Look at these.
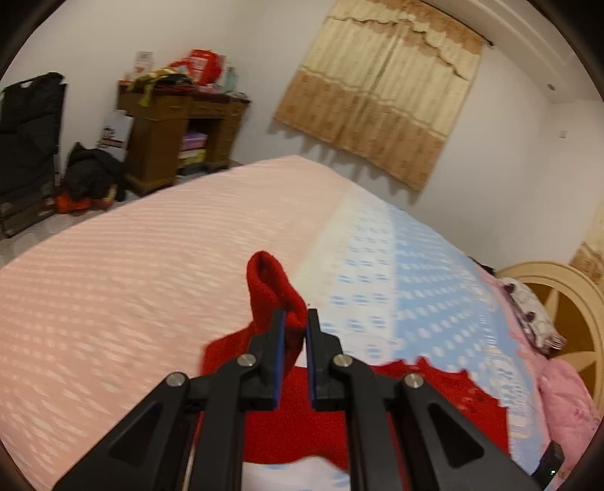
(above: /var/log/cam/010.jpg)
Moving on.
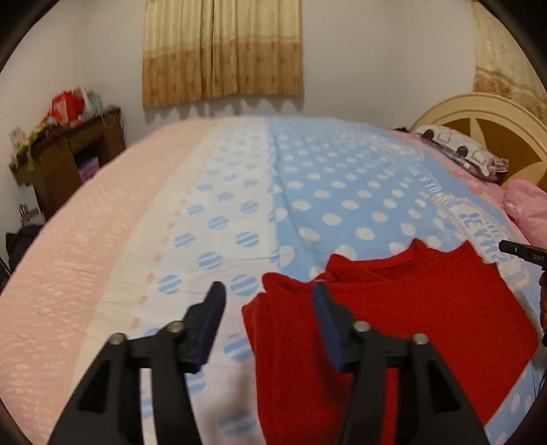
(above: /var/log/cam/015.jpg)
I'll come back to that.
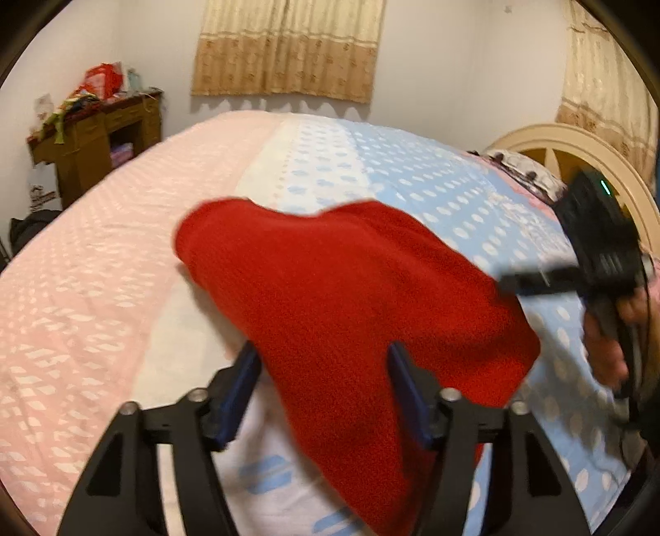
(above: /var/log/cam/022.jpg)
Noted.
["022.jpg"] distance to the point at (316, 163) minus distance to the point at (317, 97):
-122.3 cm
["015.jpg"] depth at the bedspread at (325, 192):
37.8 cm
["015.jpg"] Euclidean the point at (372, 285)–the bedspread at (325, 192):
22.6 cm
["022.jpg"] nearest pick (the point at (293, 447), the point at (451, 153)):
the point at (293, 447)
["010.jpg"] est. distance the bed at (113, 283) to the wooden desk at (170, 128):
140.6 cm
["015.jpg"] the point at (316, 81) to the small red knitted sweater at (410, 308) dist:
206.7 cm
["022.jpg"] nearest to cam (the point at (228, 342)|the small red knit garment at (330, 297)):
the small red knit garment at (330, 297)
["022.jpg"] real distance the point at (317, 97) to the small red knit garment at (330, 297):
221.0 cm
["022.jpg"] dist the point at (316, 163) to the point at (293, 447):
49.1 cm
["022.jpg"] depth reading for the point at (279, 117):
90.7 cm
